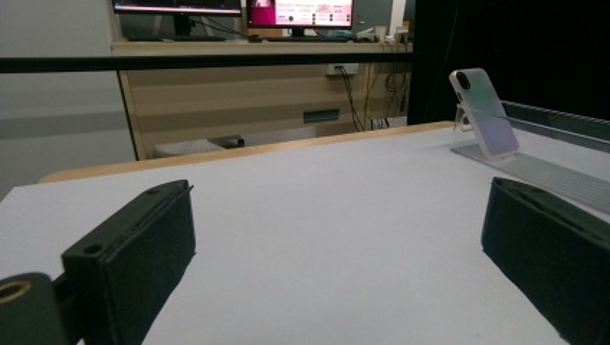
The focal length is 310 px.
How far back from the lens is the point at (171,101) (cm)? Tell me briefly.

Measured from the camera, the point at (171,101) is 136.2cm away.

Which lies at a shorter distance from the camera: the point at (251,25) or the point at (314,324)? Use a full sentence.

Between the point at (314,324) and the point at (251,25), the nearer to the camera turns out to be the point at (314,324).

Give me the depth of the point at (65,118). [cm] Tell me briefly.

Measured from the camera, the point at (65,118) is 120.0cm away.

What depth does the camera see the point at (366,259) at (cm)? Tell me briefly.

The depth of the point at (366,259) is 25.4cm.

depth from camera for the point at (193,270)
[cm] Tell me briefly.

The camera is separated from the point at (193,270) by 23.9cm.

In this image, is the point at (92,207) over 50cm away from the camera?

no

